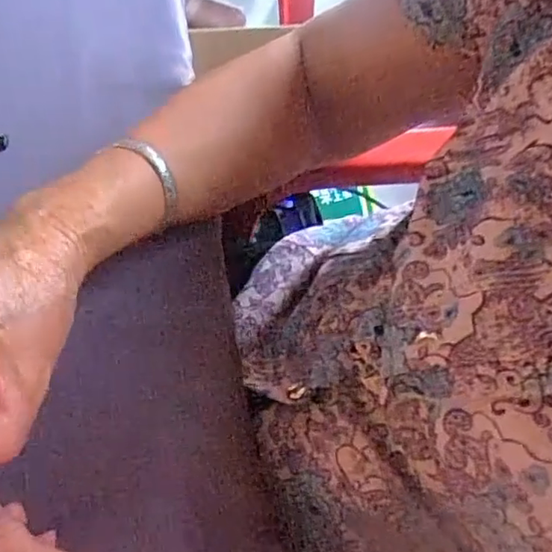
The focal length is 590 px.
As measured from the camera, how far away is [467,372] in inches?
8.94

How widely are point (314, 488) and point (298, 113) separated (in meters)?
0.221

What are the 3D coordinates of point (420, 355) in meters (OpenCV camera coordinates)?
(0.052, 0.031, 0.239)

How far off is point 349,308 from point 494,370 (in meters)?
0.106

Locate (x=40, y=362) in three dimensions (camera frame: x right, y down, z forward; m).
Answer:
(-0.099, 0.036, 0.230)

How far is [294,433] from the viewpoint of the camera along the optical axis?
318 mm

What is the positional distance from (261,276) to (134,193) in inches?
6.09

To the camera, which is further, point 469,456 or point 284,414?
point 284,414

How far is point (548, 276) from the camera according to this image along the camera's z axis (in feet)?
0.750

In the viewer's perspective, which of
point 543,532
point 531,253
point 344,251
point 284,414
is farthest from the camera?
point 344,251

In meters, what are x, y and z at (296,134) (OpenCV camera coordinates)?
(0.008, -0.088, 0.382)

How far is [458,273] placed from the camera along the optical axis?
0.816 ft

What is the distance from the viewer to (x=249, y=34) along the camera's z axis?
957 mm

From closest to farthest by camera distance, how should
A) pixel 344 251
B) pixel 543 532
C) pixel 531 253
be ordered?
pixel 543 532 → pixel 531 253 → pixel 344 251

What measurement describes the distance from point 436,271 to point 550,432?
0.076 m

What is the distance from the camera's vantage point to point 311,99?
377mm

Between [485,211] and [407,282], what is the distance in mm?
42

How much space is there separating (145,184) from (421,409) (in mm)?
164

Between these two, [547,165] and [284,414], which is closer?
[547,165]

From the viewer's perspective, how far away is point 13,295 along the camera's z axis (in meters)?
0.225

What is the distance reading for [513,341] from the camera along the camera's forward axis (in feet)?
0.744

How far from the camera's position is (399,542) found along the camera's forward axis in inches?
11.11

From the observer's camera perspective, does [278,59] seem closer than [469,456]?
No
